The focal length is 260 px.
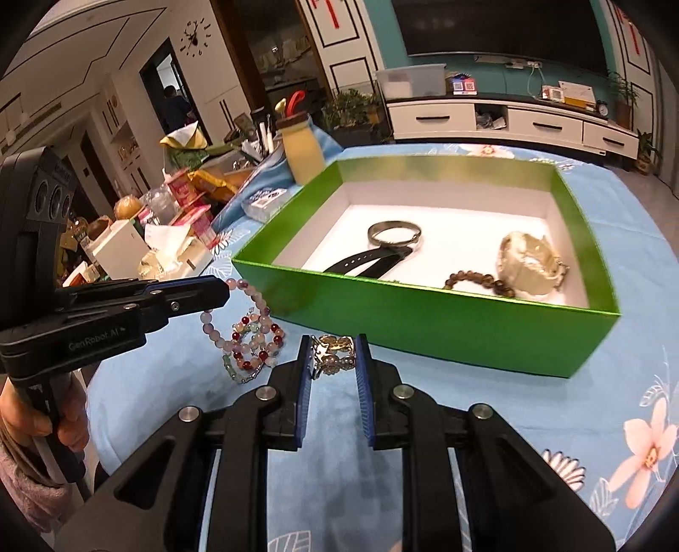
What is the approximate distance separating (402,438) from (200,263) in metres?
0.362

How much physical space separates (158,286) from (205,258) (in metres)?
0.247

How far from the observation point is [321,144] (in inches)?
20.63

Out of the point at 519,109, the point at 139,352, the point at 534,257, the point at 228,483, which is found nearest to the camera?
the point at 228,483

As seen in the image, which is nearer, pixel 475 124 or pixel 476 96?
pixel 476 96

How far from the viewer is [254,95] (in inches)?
82.89

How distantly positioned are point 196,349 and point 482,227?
0.340 metres

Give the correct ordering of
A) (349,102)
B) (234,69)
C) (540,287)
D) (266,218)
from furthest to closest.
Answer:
(234,69), (349,102), (266,218), (540,287)

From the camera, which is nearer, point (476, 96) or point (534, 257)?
point (534, 257)

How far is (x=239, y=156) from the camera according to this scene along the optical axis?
21.69 inches

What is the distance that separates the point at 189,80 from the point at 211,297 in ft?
11.049

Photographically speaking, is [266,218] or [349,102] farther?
[349,102]

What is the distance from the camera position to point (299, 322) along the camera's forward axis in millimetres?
223

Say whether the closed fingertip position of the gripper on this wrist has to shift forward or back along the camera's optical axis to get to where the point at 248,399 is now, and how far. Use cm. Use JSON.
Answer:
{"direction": "back", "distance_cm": 5.5}

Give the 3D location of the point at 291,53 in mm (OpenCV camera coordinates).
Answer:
(-674, -3361, 2822)

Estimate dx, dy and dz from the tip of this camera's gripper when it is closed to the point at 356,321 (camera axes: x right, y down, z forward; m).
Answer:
(0.013, -0.005, 0.049)

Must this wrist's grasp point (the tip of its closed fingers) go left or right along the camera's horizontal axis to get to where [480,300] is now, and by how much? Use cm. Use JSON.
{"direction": "right", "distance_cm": 7.0}

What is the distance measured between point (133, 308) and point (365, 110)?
2081 mm

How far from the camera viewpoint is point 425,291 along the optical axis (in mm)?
127

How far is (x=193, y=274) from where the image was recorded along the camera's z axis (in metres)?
0.340

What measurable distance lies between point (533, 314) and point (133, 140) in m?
4.251

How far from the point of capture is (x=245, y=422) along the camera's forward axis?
0.208 ft

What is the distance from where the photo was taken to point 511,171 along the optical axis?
8.68 inches

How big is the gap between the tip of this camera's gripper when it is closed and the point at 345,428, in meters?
0.070

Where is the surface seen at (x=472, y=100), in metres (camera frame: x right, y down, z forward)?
(0.876, -1.132, 1.228)

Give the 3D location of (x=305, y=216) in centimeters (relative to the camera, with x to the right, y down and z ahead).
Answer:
(-3.3, -6.6, 28.3)

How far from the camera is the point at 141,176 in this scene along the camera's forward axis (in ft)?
9.469
